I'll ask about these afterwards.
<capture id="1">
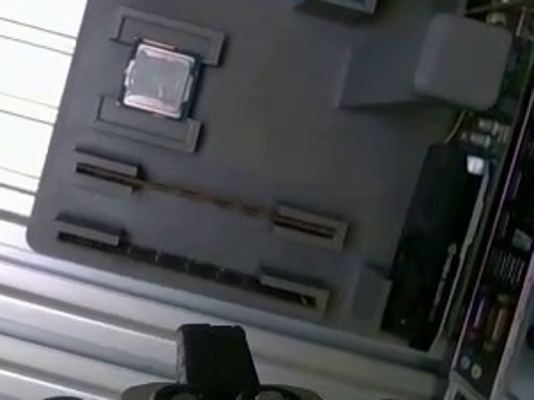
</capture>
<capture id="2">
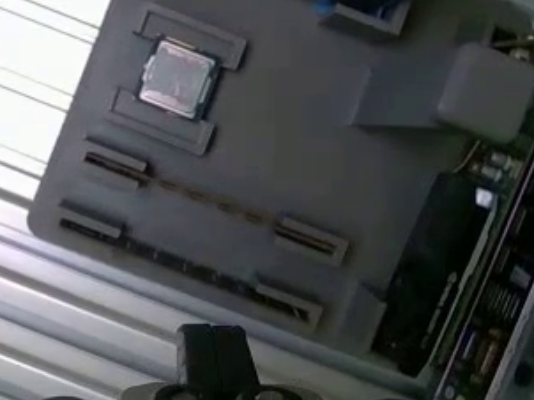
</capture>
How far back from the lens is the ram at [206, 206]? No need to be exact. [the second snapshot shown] 37 centimetres
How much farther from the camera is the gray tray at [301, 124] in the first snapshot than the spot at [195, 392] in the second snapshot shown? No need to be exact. 26 centimetres
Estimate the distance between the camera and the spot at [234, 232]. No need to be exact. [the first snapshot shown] 38 centimetres
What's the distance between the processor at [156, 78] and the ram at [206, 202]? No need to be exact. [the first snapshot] 7 centimetres
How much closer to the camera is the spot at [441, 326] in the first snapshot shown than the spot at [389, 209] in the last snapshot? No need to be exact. 6 centimetres
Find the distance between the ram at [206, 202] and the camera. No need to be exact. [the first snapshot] 37 centimetres
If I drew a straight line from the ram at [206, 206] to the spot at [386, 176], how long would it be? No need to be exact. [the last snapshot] 10 centimetres
